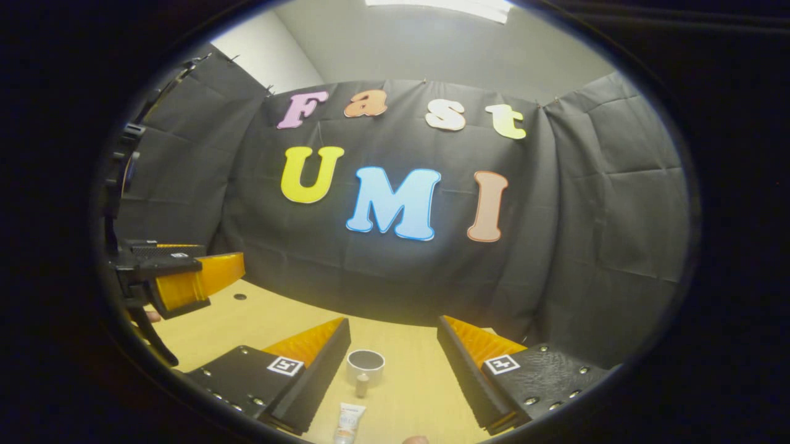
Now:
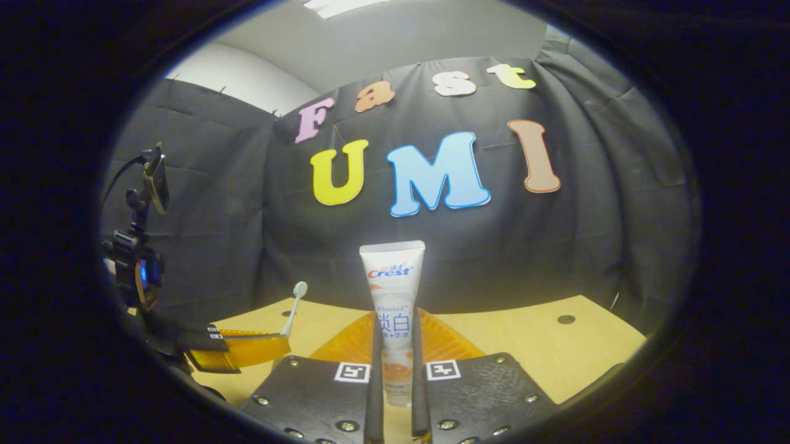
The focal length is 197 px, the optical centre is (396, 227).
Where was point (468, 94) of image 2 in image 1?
[454, 130]
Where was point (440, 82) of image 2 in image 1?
[434, 110]
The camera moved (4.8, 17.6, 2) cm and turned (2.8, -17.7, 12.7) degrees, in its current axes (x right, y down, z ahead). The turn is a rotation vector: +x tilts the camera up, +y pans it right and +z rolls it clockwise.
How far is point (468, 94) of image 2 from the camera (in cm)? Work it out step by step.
Match in image 1: (454, 130)
Lens distortion: too large to triangulate
Depth by eye ~ 61.8 cm
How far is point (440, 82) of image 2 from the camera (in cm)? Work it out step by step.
Match in image 1: (434, 110)
Lens distortion: too large to triangulate
Depth by eye ~ 66.4 cm
